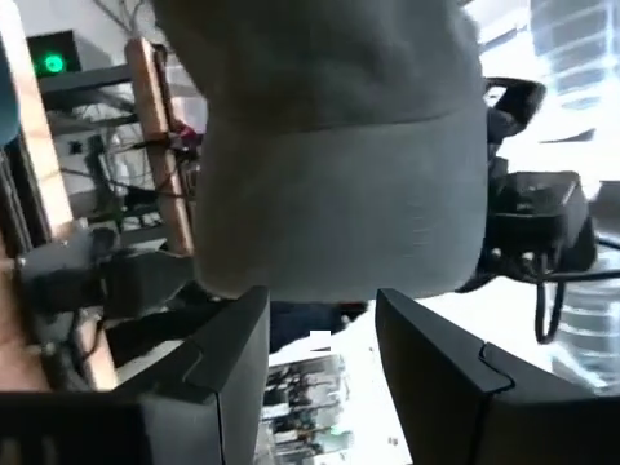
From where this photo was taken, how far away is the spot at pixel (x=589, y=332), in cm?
Maybe 276.7 cm.
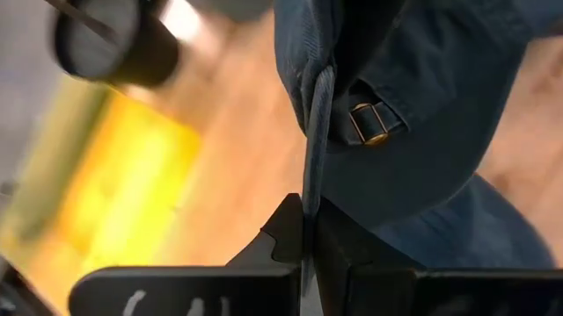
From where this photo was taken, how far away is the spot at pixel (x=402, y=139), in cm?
Maybe 17.7 cm.
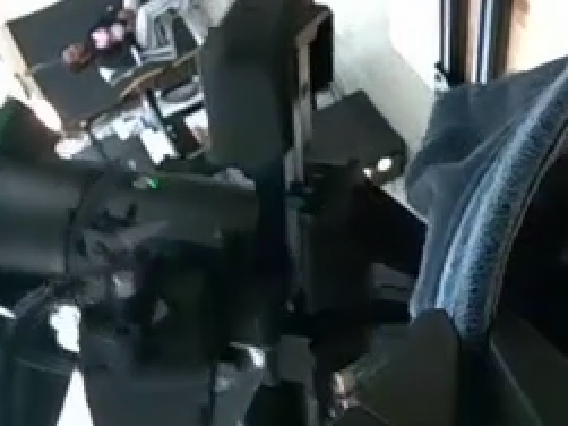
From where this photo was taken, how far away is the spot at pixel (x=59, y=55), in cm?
Maybe 408.4 cm.
